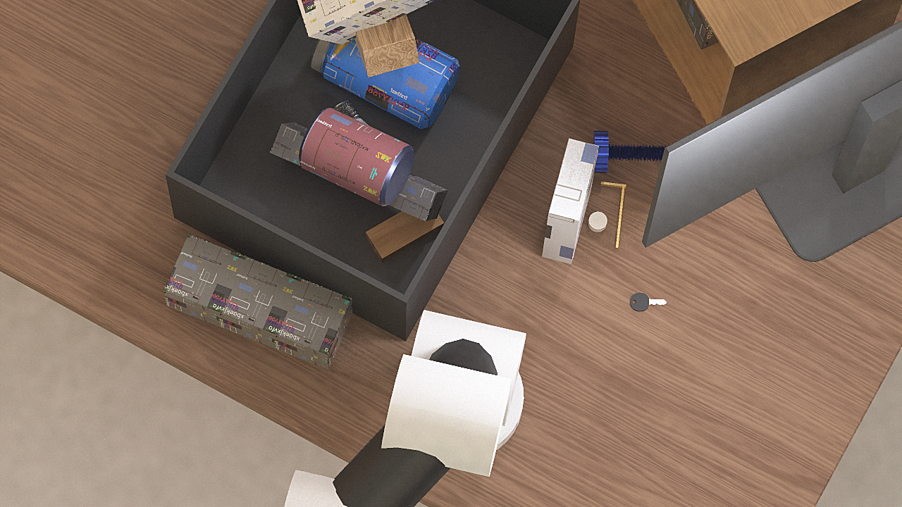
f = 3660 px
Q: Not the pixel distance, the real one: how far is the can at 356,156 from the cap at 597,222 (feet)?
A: approximately 1 foot
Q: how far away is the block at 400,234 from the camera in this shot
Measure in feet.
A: approximately 14 feet
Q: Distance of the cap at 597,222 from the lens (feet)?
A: approximately 14 feet
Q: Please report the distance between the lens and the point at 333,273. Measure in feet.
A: approximately 13 feet
